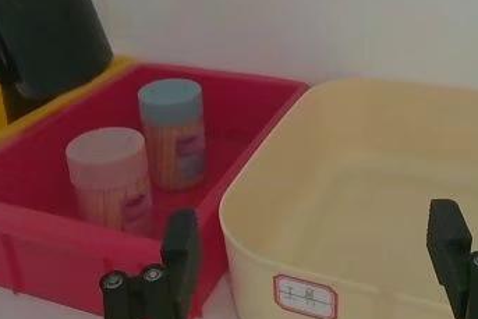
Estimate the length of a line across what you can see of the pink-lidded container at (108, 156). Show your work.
Actual span ≈ 4.5 cm
Edge pixels: (74, 189), (147, 179)
Span in the image = √((147 − 74)² + (189 − 179)²) = 74 px
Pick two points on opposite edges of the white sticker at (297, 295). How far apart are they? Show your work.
Actual span ≈ 3.2 cm
Edge pixels: (274, 290), (338, 306)
Span in the image = √((338 − 274)² + (306 − 290)²) = 66 px
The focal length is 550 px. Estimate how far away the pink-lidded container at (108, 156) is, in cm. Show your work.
Depth = focal length × actual span / span in the image = 550 × 4.5 / 74 = 33.4 cm
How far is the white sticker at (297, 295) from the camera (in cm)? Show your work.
Depth = focal length × actual span / span in the image = 550 × 3.2 / 66 = 26.7 cm
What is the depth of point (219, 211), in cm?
29.6
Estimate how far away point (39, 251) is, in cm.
31.5
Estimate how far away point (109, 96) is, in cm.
48.0
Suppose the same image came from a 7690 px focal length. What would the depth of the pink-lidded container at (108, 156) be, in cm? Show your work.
Depth = focal length × actual span / span in the image = 7690 × 4.5 / 74 = 467.6 cm
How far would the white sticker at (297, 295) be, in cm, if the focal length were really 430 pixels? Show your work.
Depth = focal length × actual span / span in the image = 430 × 3.2 / 66 = 20.8 cm
